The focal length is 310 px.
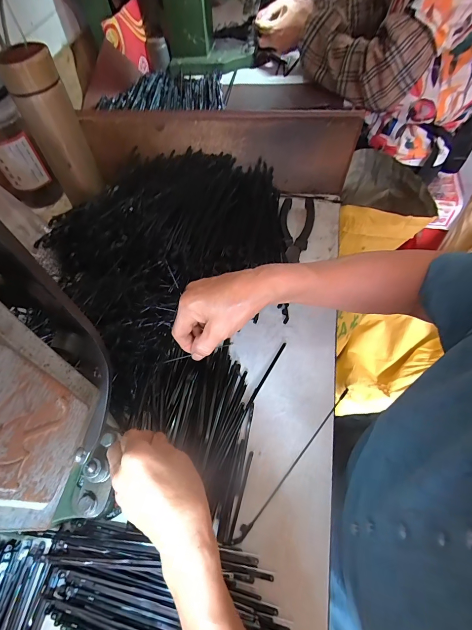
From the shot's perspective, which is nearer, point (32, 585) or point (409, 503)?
point (409, 503)

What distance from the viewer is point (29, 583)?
0.820ft

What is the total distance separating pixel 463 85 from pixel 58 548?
0.995 meters

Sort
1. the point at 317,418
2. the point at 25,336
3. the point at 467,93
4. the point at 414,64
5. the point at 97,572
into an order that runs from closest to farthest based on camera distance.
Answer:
the point at 25,336 < the point at 97,572 < the point at 317,418 < the point at 414,64 < the point at 467,93

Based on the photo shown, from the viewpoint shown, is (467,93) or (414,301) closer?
(414,301)

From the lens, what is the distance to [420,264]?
34.1 centimetres

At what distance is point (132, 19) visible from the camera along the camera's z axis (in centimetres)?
71.6

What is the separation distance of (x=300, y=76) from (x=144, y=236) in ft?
1.939

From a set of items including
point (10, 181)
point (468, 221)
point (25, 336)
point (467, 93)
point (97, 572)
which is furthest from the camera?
point (468, 221)

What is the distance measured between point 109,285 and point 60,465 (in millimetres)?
255

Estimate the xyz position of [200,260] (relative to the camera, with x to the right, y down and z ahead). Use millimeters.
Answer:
(-49, -66, 412)

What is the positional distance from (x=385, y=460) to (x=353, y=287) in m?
0.163

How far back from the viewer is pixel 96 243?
0.419 meters

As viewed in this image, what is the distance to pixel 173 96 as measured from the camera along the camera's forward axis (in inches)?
26.99

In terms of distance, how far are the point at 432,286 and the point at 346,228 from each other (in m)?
0.268

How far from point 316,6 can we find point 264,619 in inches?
39.98

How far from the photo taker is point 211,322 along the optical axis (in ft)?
0.942

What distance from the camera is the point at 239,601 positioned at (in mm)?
233

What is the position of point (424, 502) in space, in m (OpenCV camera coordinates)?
(0.131, 0.133, 0.210)

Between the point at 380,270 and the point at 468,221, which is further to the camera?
the point at 468,221

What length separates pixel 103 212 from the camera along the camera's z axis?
42.3cm

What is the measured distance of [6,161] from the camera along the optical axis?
49.4 cm

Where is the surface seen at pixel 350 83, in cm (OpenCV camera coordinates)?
(21.7, -43.8, 68.0)
